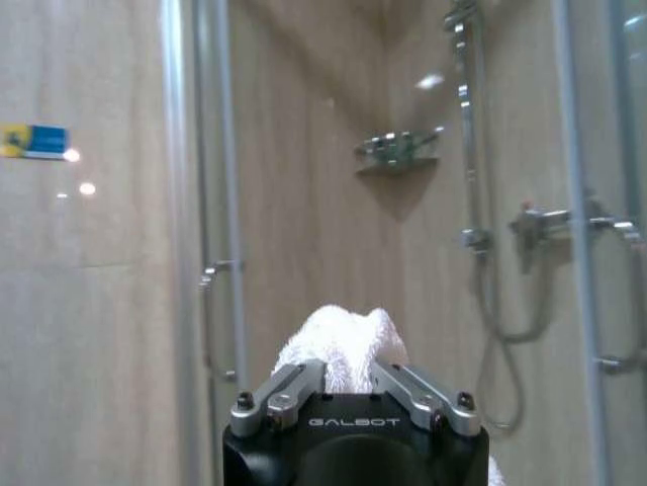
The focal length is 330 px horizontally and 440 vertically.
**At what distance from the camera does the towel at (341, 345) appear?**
about 19 cm

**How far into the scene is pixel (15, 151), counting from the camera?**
about 79 cm

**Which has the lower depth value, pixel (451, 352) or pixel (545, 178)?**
pixel (545, 178)

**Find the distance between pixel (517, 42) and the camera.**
about 96 cm

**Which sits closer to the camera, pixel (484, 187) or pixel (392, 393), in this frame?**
pixel (392, 393)

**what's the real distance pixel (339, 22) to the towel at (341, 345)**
about 131 cm

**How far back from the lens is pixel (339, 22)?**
about 129 cm

